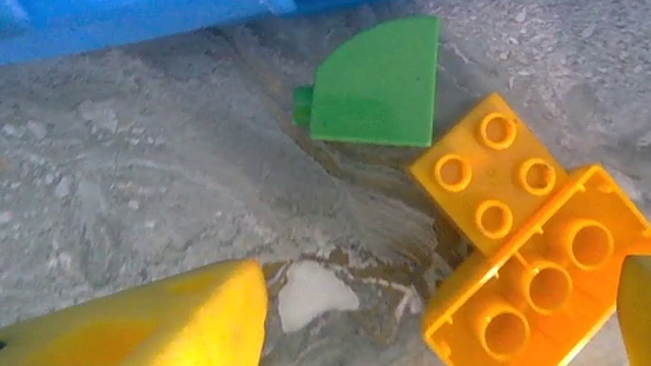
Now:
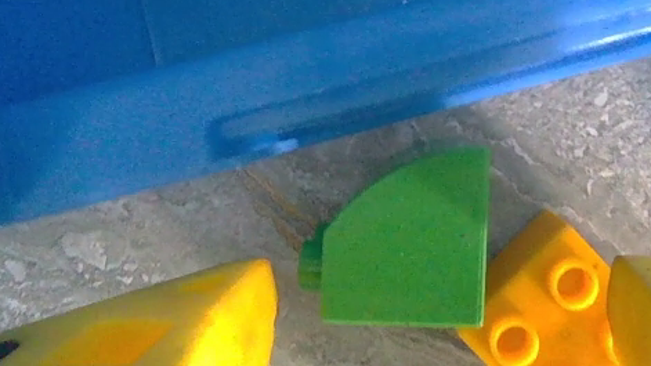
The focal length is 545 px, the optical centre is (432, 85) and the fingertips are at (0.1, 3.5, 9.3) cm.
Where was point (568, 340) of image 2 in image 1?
[493, 175]
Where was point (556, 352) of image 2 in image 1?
[484, 182]
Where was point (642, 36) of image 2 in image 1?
out of view
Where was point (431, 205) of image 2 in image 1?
[394, 51]
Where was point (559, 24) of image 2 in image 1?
out of view
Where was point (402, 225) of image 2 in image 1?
[373, 65]
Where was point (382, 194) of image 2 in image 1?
[358, 43]
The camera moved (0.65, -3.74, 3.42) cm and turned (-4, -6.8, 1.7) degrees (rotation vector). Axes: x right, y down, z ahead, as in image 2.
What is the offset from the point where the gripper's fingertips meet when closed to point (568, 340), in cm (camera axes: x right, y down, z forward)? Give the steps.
In image 1: (493, 175)
Lens distortion: small
With the camera's turn undone = (493, 175) rotated by (4, 6.8, -1.7) degrees = (561, 135)
Shift in y = 135 - 340 = -205 px
Pixels from centre = 135 - 85 = 50 px
Depth = (focal length * move down - pixels from centre * move ahead) / shift = (545 * (-3.74) - 50 * 3.42) / (-205) = (-2038.3 - 171) / (-205) = -2209.3 / (-205) = 10.8 cm
Right of the camera = (x - centre x) * depth / focal length = (568 - 432) * 10.8 / 545 = 2.7 cm
Down from the camera = (y - centre y) * depth / focal length = (340 - 85) * 10.8 / 545 = 5.1 cm
From the fingertips = (right, down, depth) - fingertips = (2.7, 5.1, 10.8) - (0.1, 3.5, 9.3) = (2.6, 1.6, 1.5) cm
If I closed now, would that point be between the fingertips? no
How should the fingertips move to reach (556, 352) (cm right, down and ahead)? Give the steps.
In image 1: (484, 182)
Lens distortion: small
With the camera's turn undone = (484, 182) rotated by (4, 6.8, -1.7) degrees = (552, 142)
Shift in y = 142 - 352 = -210 px
Pixels from centre = 142 - 85 = 57 px
Depth = (focal length * move down - pixels from centre * move ahead) / shift = (545 * (-3.74) - 57 * 3.42) / (-210) = (-2038.3 - 194.94) / (-210) = -2233.24 / (-210) = 10.6 cm
Right of the camera = (x - centre x) * depth / focal length = (556 - 432) * 10.6 / 545 = 2.4 cm
Down from the camera = (y - centre y) * depth / focal length = (352 - 85) * 10.6 / 545 = 5.2 cm
From the fingertips = (right, down, depth) - fingertips = (2.4, 5.2, 10.6) - (0.1, 3.5, 9.3) = (2.3, 1.7, 1.3) cm
If I closed now, would that point be between the fingertips? no
